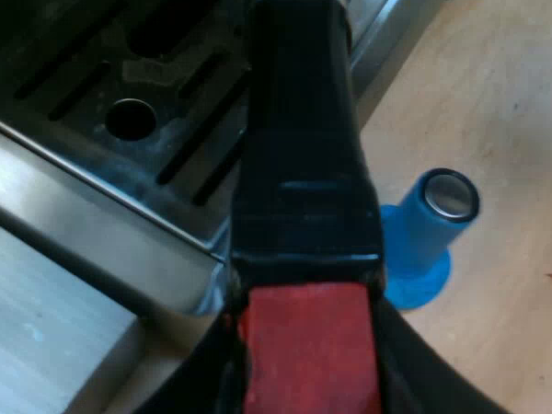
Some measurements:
estimated depth of point x=523, y=88 - 0.334 m
estimated depth of point x=481, y=173 - 0.300 m
estimated depth of point x=304, y=164 - 0.102 m
estimated depth of point x=116, y=328 - 0.184 m
